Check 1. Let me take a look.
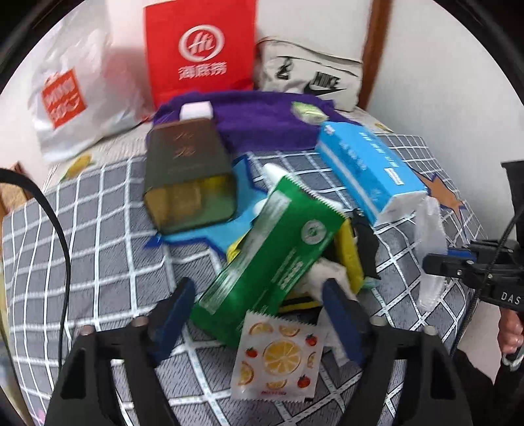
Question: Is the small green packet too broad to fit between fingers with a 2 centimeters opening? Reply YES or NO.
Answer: YES

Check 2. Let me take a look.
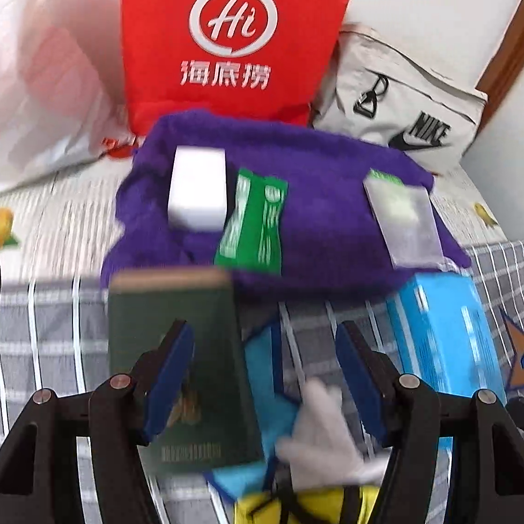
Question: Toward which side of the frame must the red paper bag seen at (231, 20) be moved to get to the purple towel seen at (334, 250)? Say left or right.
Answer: right

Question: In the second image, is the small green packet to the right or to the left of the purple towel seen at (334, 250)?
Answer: left

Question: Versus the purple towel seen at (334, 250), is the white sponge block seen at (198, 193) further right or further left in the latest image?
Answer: left

